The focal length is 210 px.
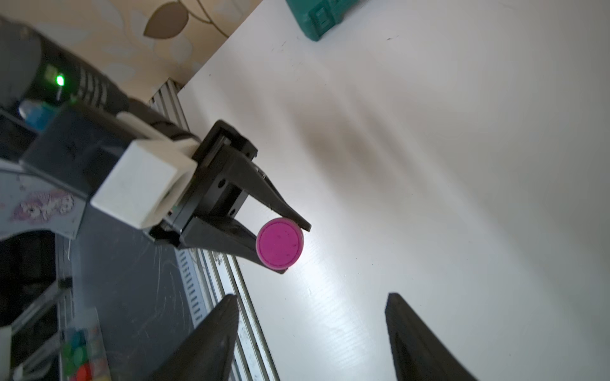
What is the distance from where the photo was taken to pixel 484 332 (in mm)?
241

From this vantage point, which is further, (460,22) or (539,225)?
(460,22)

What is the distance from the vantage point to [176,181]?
0.369ft

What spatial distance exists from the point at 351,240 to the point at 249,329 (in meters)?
0.22

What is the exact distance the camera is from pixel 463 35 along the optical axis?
305mm

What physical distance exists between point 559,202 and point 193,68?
757 millimetres

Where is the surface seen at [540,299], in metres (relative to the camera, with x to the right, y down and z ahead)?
(0.251, 0.112, 0.229)

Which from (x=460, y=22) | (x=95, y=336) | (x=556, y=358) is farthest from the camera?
(x=95, y=336)

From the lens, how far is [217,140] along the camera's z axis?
0.596 ft

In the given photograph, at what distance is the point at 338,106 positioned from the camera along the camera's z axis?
1.184 ft

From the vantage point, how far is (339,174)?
1.110 feet

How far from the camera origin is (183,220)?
0.544 ft

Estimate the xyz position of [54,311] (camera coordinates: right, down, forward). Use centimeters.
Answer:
(-67.8, 31.0, 57.4)

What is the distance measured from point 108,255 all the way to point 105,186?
614mm

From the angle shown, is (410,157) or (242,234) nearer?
(242,234)

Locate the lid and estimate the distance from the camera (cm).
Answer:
(280,243), 15.9 cm

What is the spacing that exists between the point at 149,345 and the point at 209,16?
0.69 metres

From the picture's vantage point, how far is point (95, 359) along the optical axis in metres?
0.46
